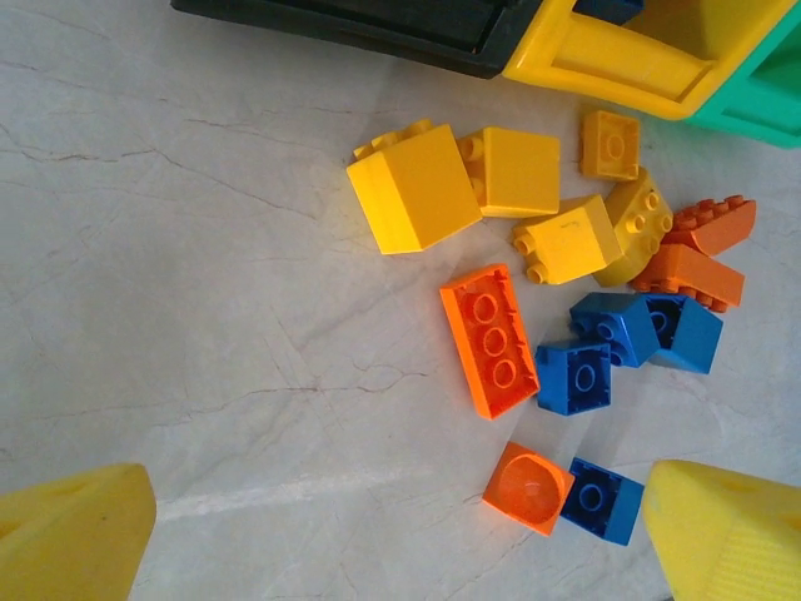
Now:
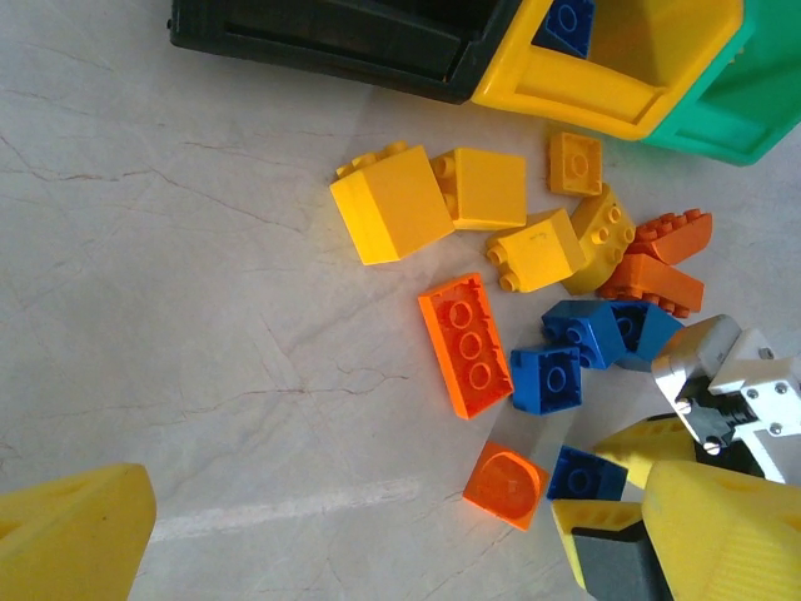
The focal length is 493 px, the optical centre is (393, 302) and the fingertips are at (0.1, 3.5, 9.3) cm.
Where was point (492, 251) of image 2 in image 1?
[520, 239]
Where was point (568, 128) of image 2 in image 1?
[606, 106]
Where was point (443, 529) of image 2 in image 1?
[461, 532]
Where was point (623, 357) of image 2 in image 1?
[657, 354]
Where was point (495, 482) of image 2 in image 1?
[517, 484]
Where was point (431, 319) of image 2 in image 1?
[453, 313]
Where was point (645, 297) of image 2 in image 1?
[681, 290]
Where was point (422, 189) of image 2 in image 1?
[447, 173]
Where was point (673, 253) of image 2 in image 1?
[713, 243]
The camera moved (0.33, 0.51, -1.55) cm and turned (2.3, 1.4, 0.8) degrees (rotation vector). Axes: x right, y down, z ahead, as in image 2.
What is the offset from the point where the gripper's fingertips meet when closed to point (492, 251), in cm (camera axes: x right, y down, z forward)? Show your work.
Match in image 1: (520, 239)
Lens distortion: small
With the camera's turn undone = (520, 239) rotated by (-2.3, -1.4, -0.8) degrees = (506, 258)
Parallax in x = 506 - 492 = 14 px
Pixels from centre = 506 - 393 = 113 px
Depth = (focal length * move right - pixels from centre * move ahead) / parallax = (493 * 0.33 - 113 * (-1.55)) / 14 = (162.69 - (-175.15)) / 14 = 337.84 / 14 = 24.1 cm
Right of the camera = (x - centre x) * depth / focal length = (492 - 393) * 24.1 / 493 = 4.8 cm
Down from the camera = (y - centre y) * depth / focal length = (251 - 302) * 24.1 / 493 = -2.5 cm
Offset = (right, down, depth) - fingertips = (4.8, -2.5, 24.1) - (0.1, 3.5, 9.3) = (4.7, -6.0, 14.8) cm
Is that point where the fingertips would close? no
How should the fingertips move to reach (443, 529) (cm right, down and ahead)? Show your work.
Match in image 1: (461, 532)
Lens distortion: small
With the camera's turn undone = (461, 532) rotated by (-2.3, -1.4, -0.8) degrees = (453, 555)
Parallax in y = 555 - 529 = 26 px
Pixels from centre = 555 - 302 = 253 px
Depth = (focal length * move down - pixels from centre * move ahead) / parallax = (493 * 0.51 - 253 * (-1.55)) / 26 = (251.43 - (-392.15)) / 26 = 643.58 / 26 = 24.8 cm
Right of the camera = (x - centre x) * depth / focal length = (443 - 393) * 24.8 / 493 = 2.5 cm
Down from the camera = (y - centre y) * depth / focal length = (529 - 302) * 24.8 / 493 = 11.4 cm
Offset = (right, down, depth) - fingertips = (2.5, 11.4, 24.8) - (0.1, 3.5, 9.3) = (2.4, 7.9, 15.5) cm
Is that point where the fingertips would close? no
